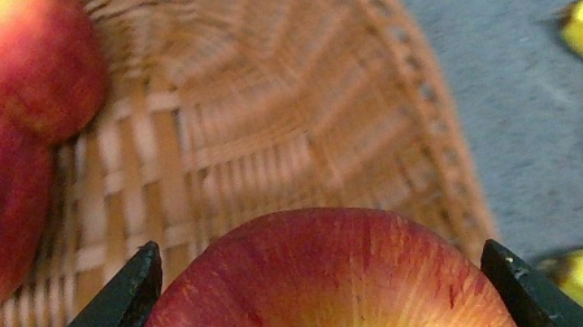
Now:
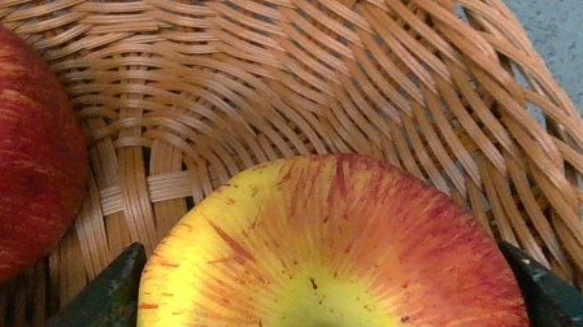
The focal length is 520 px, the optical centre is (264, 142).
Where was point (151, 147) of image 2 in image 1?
[150, 78]
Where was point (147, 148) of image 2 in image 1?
[147, 78]
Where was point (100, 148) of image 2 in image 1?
[115, 77]
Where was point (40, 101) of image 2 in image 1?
[87, 18]
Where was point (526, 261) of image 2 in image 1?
on the gripper
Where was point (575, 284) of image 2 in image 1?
on the gripper
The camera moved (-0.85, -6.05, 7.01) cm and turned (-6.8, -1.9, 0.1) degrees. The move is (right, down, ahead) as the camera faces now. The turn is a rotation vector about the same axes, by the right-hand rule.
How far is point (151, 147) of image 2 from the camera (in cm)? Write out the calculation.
Match in image 1: (150, 78)
Lens distortion: small
With the camera's turn undone = (150, 78) rotated by (6.8, 1.9, -0.1) degrees = (166, 15)
Shift in y = 15 - 147 = -132 px
Pixels from centre = 15 - 142 = -127 px
Depth = (focal length * move down - pixels from centre * move ahead) / shift = (520 * (-6.05) - (-127) * 7.01) / (-132) = (-3146 - (-890.27)) / (-132) = -2255.73 / (-132) = 17.1 cm
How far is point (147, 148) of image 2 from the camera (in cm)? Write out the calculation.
Match in image 1: (147, 78)
Lens distortion: small
With the camera's turn undone = (147, 78) rotated by (6.8, 1.9, -0.1) degrees = (162, 15)
Shift in y = 15 - 148 = -133 px
Pixels from centre = 15 - 142 = -127 px
Depth = (focal length * move down - pixels from centre * move ahead) / shift = (520 * (-6.05) - (-127) * 7.01) / (-133) = (-3146 - (-890.27)) / (-133) = -2255.73 / (-133) = 17.0 cm
